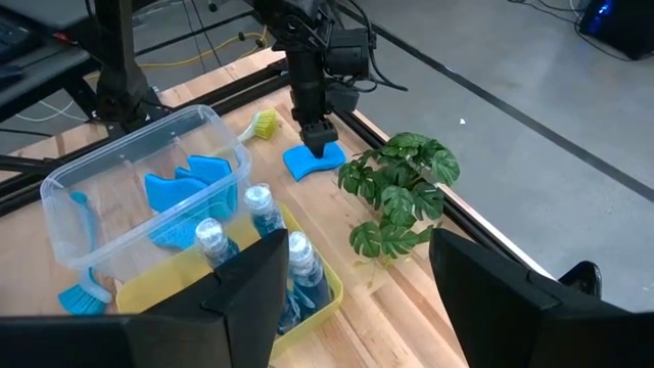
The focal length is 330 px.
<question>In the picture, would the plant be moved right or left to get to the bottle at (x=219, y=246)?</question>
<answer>left</answer>
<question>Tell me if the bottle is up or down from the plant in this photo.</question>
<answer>down</answer>
